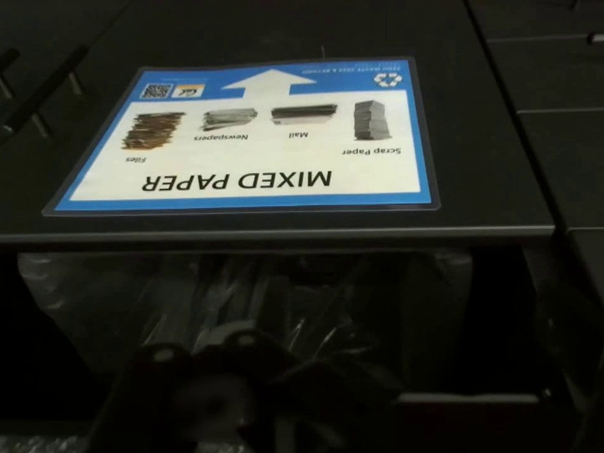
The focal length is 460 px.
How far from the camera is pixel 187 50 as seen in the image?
53.9cm

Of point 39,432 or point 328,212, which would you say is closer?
point 39,432

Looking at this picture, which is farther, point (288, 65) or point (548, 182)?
point (288, 65)

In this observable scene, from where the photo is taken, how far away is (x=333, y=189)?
34.1 centimetres

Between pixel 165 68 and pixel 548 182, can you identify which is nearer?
pixel 548 182

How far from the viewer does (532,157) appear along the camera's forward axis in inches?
13.61

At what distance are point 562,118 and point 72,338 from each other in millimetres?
501

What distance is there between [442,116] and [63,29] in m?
0.518

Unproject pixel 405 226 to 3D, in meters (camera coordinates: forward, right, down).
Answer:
(0.309, 0.070, 0.000)

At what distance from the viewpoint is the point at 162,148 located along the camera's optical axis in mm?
403

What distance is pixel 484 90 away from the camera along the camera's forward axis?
41.4 cm

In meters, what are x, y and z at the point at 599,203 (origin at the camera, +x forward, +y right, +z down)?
(0.300, 0.200, -0.015)

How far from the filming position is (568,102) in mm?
387

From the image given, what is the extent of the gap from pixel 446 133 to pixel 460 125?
1.6 cm

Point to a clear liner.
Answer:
[236,302]

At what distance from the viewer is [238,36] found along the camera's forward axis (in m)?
0.556

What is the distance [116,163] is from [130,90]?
123 millimetres

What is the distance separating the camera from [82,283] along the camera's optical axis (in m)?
0.437
